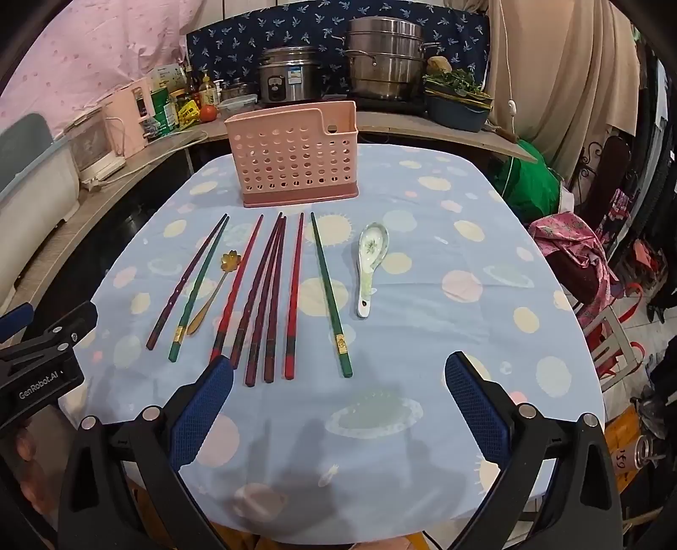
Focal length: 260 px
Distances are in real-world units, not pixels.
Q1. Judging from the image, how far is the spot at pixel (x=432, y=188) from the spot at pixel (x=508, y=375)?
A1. Roughly 33.9 centimetres

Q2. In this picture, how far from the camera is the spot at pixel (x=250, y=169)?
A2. Roughly 34.7 centimetres

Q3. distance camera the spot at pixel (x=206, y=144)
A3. Roughly 74.6 centimetres

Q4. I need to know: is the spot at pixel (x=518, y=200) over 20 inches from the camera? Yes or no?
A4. Yes

